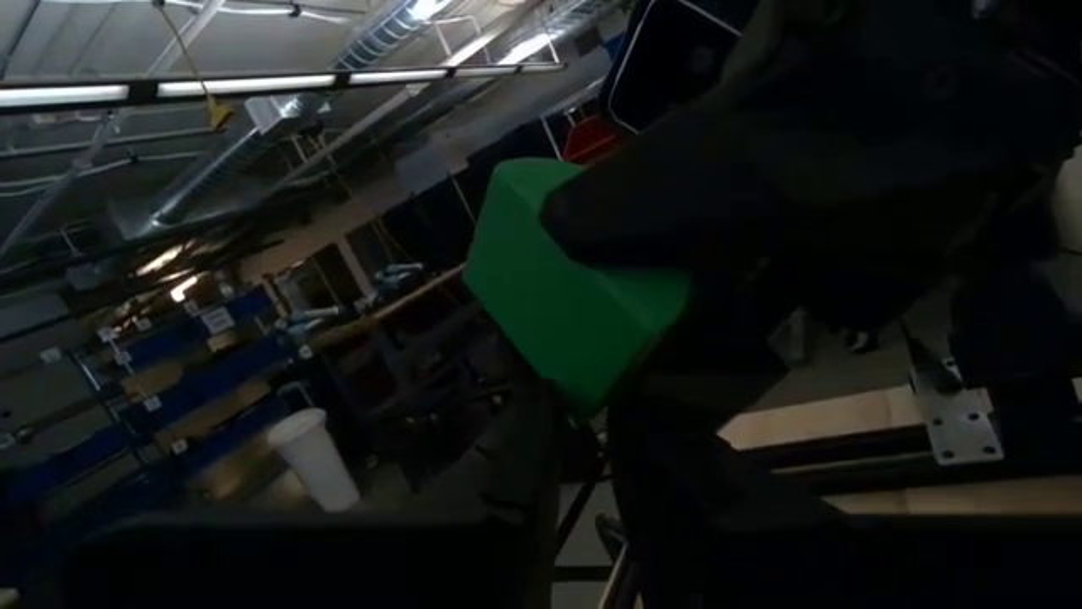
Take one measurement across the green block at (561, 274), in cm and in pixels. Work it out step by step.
Physical size ≈ 3.8 cm
Edges: (487, 200), (643, 356)
Apparent size = √((643 − 487)² + (356 − 200)²) = 221 px
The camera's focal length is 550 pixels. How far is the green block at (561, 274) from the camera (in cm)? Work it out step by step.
Depth = focal length × physical size / apparent size = 550 × 3.8 / 221 = 9.5 cm
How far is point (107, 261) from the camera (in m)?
4.270
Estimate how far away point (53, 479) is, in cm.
345.2
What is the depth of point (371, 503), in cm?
330.0
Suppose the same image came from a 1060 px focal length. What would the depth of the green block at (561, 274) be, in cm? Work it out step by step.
Depth = focal length × physical size / apparent size = 1060 × 3.8 / 221 = 18.2 cm
